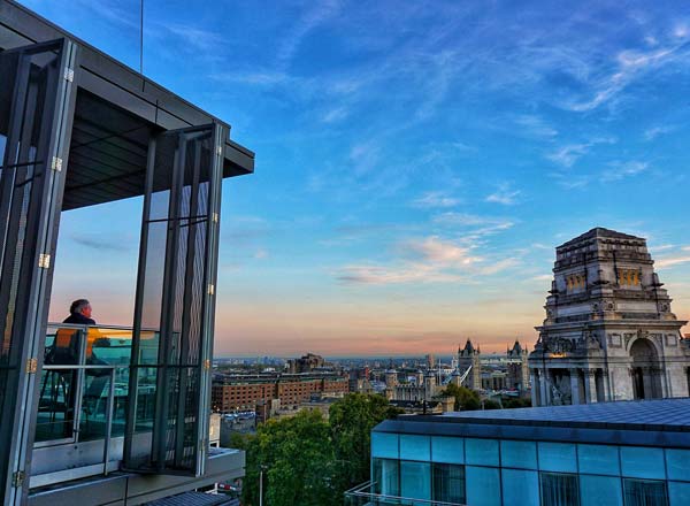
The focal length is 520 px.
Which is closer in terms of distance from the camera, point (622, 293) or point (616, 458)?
point (616, 458)

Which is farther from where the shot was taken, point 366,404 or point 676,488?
point 366,404

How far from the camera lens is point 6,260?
19.4ft

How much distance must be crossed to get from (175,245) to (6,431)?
143 inches

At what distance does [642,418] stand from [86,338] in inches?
913

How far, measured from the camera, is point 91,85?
23.6 feet

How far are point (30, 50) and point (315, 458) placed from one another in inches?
1398

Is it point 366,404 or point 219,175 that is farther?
point 366,404

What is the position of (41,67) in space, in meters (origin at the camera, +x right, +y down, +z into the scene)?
(-3.85, -2.36, 6.55)

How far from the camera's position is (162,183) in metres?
9.14

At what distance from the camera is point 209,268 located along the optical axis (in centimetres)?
840

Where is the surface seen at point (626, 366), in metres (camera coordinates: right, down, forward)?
(28.94, 11.66, 53.09)

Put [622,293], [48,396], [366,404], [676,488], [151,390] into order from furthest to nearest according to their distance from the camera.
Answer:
[622,293] → [366,404] → [676,488] → [151,390] → [48,396]

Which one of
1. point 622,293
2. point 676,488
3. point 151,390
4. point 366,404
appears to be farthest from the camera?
point 622,293

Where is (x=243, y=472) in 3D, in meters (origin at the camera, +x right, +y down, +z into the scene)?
(-1.93, 4.16, 9.79)

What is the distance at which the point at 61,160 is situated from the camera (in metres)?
6.30

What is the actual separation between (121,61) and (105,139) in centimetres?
158

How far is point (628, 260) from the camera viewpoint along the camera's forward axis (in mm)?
56594

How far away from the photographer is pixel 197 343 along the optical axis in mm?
8047

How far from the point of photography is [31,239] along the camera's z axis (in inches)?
235

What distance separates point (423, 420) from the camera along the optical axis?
22750 millimetres

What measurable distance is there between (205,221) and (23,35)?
3435 millimetres

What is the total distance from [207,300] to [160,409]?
179cm
